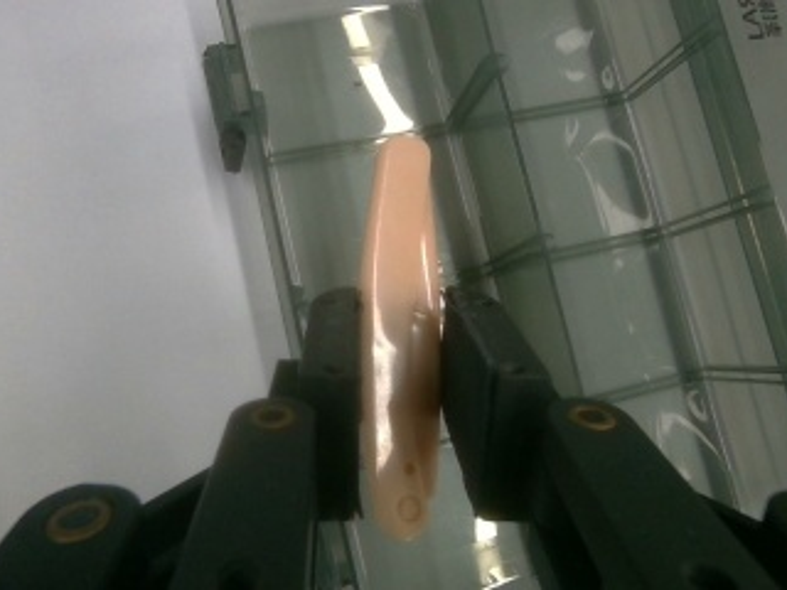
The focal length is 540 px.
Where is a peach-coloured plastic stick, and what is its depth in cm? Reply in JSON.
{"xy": [399, 264], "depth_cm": 9.0}
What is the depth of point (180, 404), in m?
0.16
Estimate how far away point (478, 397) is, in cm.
7.6
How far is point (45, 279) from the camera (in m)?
0.16
